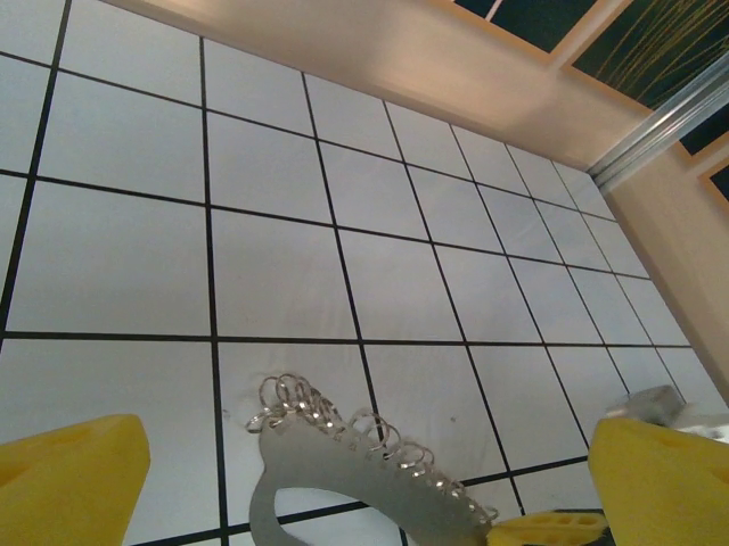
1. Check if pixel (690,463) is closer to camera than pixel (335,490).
Yes.
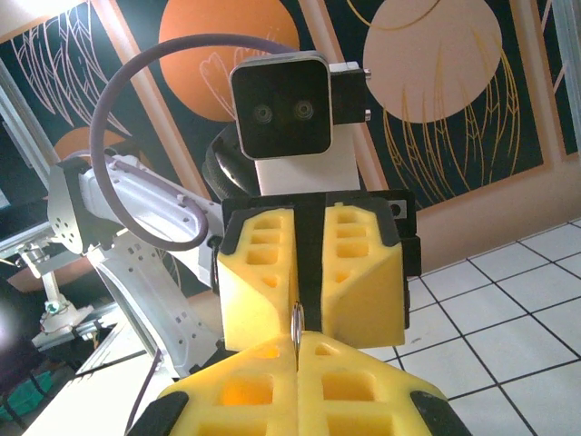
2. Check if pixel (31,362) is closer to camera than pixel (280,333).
No.
